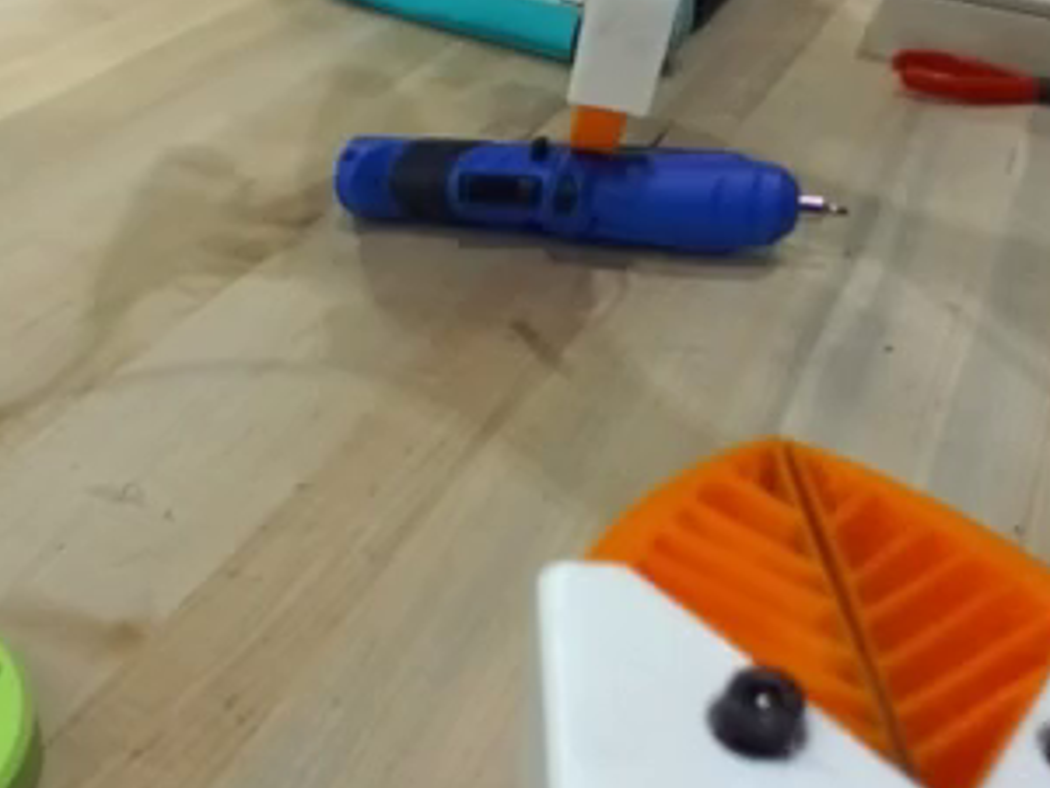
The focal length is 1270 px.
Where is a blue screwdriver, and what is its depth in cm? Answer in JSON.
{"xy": [677, 201], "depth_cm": 52.6}
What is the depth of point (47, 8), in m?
0.72
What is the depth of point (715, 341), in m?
0.50
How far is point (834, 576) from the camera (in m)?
0.12
